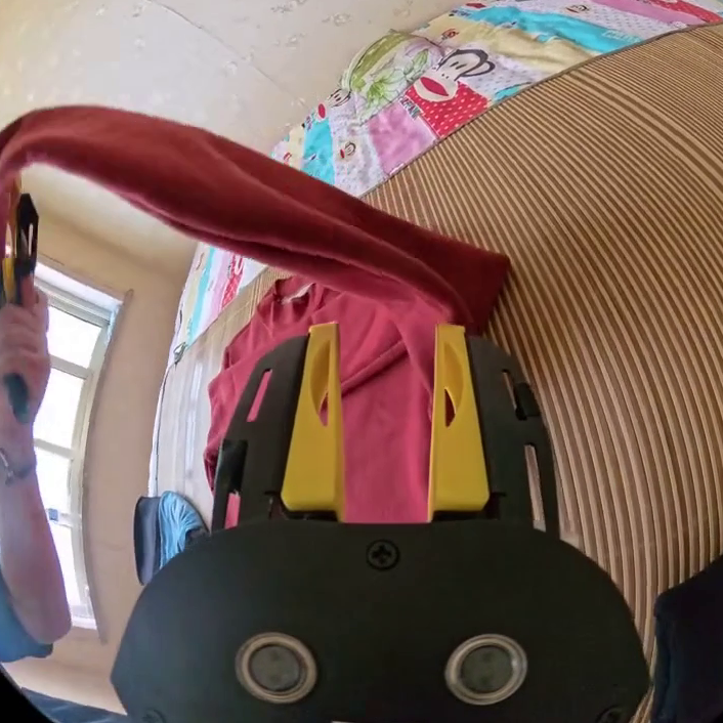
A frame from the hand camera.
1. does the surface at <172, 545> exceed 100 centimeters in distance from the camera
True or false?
false
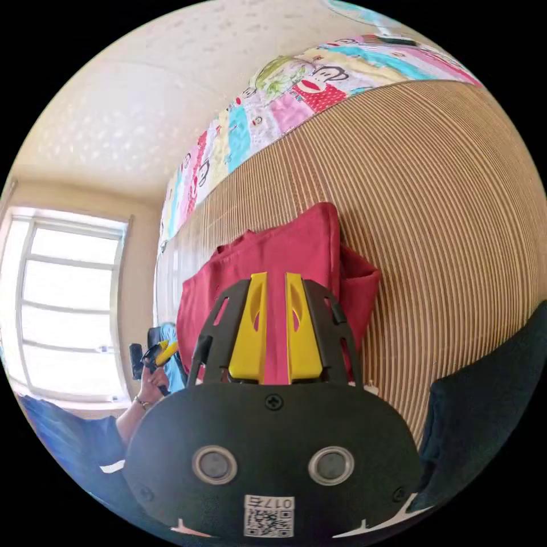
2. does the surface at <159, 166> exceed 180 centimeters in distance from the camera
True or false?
false
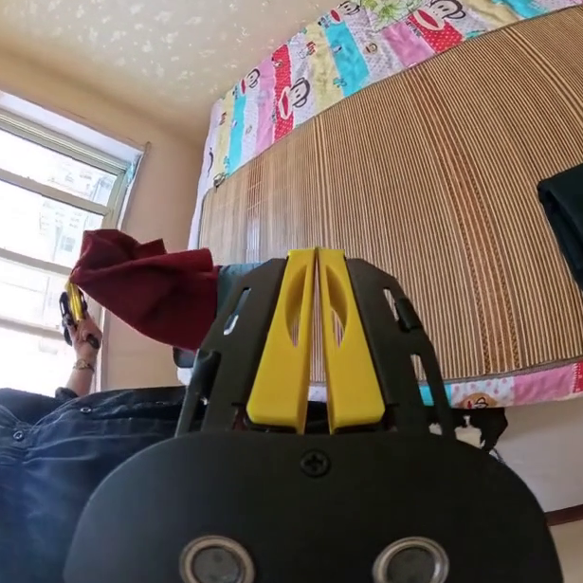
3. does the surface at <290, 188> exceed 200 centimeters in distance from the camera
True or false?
false
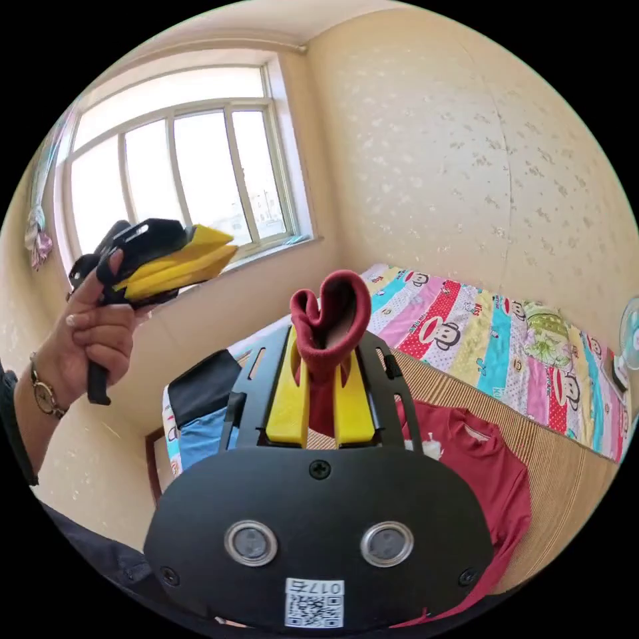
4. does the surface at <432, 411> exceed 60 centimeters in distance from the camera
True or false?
false
